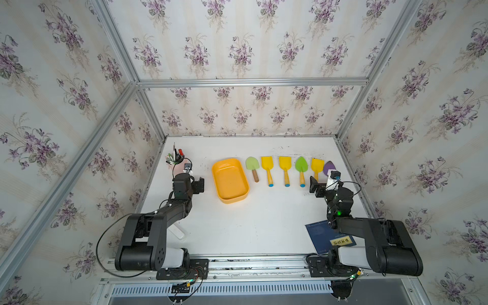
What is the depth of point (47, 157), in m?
0.54
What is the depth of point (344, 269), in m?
0.69
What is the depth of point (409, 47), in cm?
77.8
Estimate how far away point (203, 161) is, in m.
1.11
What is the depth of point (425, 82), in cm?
72.1
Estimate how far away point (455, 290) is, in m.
0.62
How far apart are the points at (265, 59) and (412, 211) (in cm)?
93.0
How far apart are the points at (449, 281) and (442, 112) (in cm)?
58.4
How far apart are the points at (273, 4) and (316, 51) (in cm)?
28.9
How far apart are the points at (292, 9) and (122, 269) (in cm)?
104.1
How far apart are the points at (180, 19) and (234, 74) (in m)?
0.32
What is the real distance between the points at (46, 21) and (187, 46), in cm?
45.7
